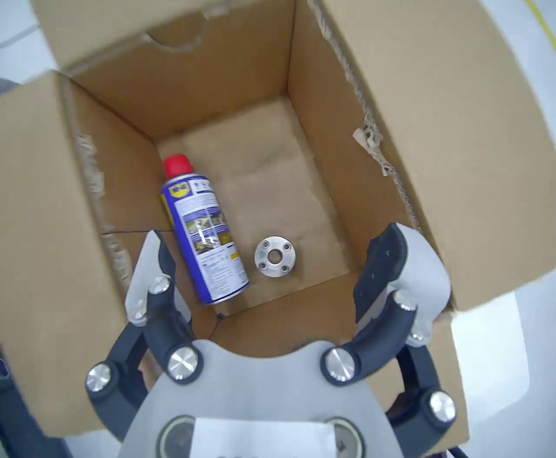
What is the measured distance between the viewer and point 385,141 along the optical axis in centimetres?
15.2

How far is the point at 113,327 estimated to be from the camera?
14.9 cm

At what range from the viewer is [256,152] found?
310 mm

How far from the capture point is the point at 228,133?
312mm

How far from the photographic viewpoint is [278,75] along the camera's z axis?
26.9 centimetres

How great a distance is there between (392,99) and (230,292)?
24.3cm

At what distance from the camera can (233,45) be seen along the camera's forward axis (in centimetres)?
20.4

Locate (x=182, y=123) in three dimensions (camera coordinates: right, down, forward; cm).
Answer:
(-12.9, -14.3, 29.6)

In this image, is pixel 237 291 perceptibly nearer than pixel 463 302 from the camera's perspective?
No

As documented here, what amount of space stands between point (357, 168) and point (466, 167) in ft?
0.279

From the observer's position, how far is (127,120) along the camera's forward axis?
0.248 meters

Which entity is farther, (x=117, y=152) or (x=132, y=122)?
(x=132, y=122)

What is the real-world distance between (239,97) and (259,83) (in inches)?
1.36

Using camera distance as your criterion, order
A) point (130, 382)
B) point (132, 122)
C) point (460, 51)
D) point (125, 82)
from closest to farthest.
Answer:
1. point (130, 382)
2. point (460, 51)
3. point (125, 82)
4. point (132, 122)

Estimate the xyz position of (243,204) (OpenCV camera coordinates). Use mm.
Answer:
(-42, -25, 308)

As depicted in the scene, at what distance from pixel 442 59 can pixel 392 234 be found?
161mm

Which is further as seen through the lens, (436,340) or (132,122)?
(132,122)

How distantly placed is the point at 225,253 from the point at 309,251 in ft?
0.407

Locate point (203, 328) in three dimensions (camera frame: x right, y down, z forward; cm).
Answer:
(-8.2, 13.0, 24.8)

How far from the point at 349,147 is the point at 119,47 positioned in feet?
0.737

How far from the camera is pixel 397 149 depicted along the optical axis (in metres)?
0.147

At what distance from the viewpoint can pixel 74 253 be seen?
0.151 m

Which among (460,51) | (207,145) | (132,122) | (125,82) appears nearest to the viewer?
(460,51)
